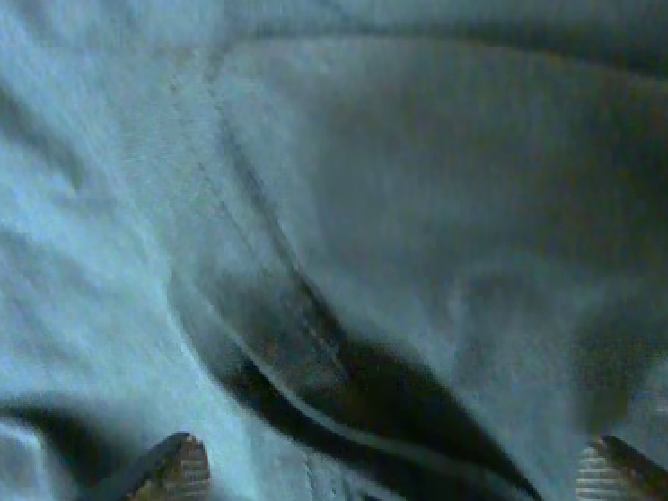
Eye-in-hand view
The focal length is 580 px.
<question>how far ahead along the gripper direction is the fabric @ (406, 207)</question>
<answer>~3.7 cm</answer>
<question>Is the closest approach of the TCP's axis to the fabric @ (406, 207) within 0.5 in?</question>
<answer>No</answer>
